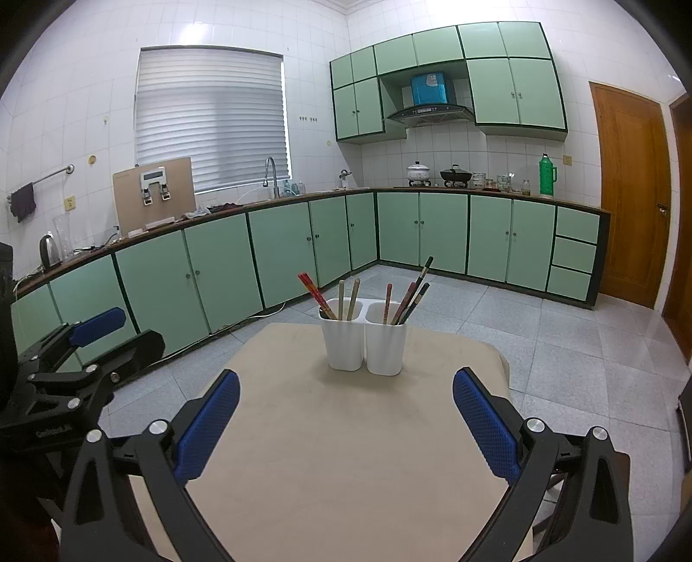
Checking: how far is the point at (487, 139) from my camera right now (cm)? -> ~202.3 centimeters
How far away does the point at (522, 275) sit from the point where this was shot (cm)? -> ~183.7 centimeters
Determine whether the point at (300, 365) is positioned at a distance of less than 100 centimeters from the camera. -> yes
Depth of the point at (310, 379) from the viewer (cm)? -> ~49.1 centimeters
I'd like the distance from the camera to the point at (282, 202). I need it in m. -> ~1.759 meters
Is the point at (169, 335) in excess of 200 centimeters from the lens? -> no
